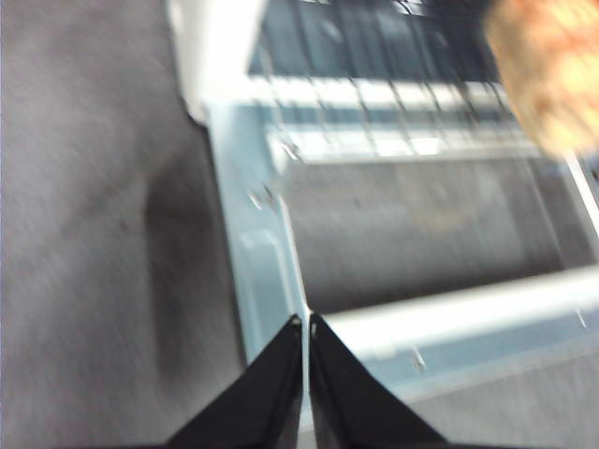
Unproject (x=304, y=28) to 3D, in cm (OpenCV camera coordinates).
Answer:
(-0.1, -14.0, 30.3)

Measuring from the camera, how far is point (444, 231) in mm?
305

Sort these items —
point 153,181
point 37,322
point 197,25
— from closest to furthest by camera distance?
point 197,25
point 37,322
point 153,181

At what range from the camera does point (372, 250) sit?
28.0cm

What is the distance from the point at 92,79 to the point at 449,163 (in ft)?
0.831

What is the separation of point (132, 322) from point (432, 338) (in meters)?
0.155

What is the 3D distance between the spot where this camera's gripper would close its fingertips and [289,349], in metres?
0.037

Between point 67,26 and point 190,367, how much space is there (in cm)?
22.0

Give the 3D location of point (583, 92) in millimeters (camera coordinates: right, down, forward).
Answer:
(140, -67, 216)

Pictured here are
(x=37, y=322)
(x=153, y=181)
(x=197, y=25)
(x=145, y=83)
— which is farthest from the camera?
(x=145, y=83)

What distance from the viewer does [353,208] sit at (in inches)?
11.28

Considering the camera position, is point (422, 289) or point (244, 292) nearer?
point (244, 292)

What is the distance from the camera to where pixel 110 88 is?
260 millimetres

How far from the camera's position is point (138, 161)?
24.9 cm

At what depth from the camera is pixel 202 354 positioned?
223 millimetres

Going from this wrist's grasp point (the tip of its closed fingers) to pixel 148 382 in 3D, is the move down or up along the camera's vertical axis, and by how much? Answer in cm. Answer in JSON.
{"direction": "down", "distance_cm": 5.1}

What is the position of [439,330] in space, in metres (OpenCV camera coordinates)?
(0.071, 0.056, 0.227)

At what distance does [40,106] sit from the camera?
0.793ft

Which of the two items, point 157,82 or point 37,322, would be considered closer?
point 37,322

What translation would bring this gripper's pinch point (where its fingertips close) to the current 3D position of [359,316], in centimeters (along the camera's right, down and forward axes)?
(2.7, 2.0, 8.3)

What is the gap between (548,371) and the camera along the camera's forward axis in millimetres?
293

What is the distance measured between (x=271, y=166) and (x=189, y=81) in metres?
0.060

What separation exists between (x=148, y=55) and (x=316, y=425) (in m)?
0.258

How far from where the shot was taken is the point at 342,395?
7.8 cm

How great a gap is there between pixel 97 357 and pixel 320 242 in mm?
137

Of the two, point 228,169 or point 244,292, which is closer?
point 244,292

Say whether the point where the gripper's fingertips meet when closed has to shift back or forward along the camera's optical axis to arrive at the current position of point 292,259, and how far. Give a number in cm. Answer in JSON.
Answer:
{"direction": "forward", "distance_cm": 7.9}
